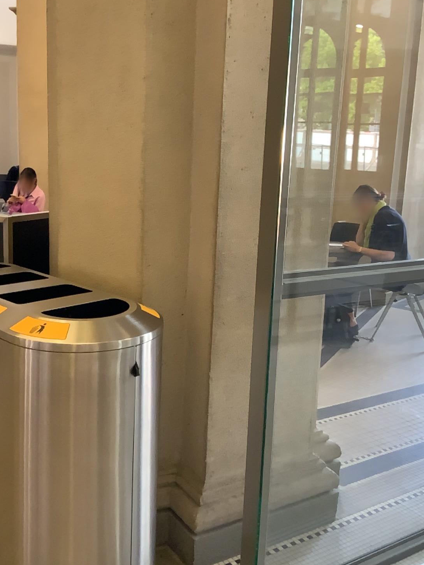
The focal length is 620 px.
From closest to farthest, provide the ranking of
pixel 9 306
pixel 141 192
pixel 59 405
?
pixel 59 405, pixel 9 306, pixel 141 192

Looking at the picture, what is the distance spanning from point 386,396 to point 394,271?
2073 millimetres

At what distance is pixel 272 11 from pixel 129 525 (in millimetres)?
1591

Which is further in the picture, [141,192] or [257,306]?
[141,192]

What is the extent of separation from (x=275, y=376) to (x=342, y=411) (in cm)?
158

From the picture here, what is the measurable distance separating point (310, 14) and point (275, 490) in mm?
1835

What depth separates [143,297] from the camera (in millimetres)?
2330

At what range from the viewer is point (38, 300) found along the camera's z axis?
208 centimetres

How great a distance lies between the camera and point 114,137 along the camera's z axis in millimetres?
2300

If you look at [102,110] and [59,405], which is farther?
[102,110]

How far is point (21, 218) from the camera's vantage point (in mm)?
2946

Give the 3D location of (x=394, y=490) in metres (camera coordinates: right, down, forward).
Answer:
(0.85, 0.97, 2.97)

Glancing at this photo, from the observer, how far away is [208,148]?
2.19 m

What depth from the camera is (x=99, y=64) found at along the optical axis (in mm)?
2307

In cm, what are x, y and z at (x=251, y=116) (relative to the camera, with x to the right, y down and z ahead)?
(14, -57, 214)

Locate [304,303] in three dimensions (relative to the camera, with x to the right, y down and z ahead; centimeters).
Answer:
(37, 8, 250)

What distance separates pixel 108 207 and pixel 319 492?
1511 millimetres

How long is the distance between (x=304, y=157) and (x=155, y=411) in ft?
3.76

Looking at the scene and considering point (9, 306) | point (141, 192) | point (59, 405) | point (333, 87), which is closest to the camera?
point (59, 405)

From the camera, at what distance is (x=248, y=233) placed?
2.24 meters

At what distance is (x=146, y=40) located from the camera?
2.12m

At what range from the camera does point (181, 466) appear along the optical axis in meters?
2.47

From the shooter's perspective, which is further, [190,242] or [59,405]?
[190,242]
